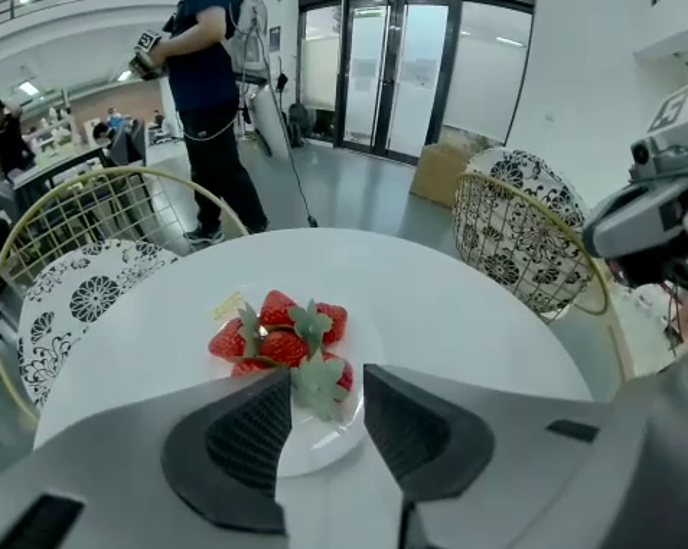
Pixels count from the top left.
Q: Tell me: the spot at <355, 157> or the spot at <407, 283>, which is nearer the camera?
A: spot at <407, 283>
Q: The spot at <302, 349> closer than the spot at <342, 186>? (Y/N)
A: Y.
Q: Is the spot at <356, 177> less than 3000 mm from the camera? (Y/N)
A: Y.
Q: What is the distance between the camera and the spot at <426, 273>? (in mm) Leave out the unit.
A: 249
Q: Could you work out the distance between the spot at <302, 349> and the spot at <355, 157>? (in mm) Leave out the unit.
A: 3464
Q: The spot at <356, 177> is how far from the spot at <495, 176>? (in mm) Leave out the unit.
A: 2314
